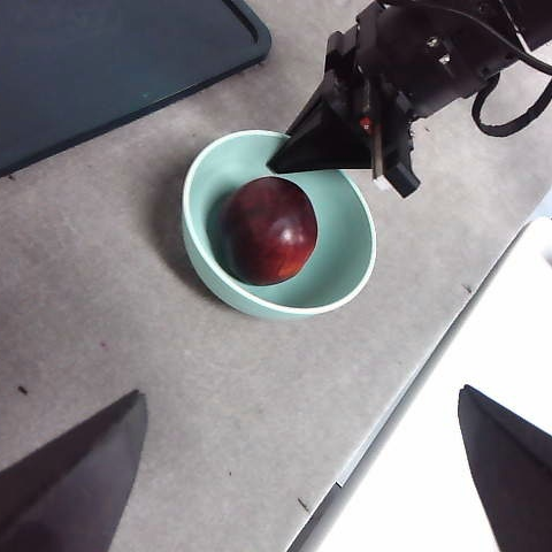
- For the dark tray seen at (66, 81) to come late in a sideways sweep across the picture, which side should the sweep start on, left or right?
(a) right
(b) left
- (a)
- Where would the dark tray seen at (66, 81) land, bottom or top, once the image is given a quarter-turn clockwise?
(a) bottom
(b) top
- (b)
